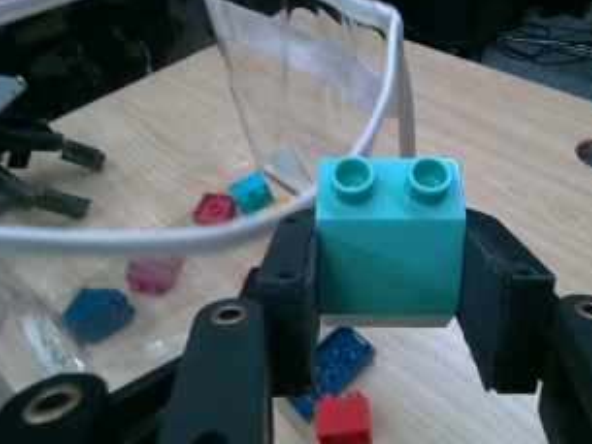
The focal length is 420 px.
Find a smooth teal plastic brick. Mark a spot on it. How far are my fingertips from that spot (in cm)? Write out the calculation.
Where the fingertips would meet: pixel (382, 236), depth ≈ 11.2 cm
Smooth teal plastic brick: pixel (251, 192), depth ≈ 37.1 cm
Ahead = object depth − fingertip depth = 37.1 − 11.2 = 25.9 cm
Right of the fingertips ≈ -9.4 cm
Down from the fingertips ≈ -2.3 cm
Distance = √(ahead² + right² + down²) = √(25.9² + (-9.4)² + (-2.3)²) = 27.6 cm
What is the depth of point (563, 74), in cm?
170.5
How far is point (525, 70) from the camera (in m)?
1.740
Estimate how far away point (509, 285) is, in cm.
6.9
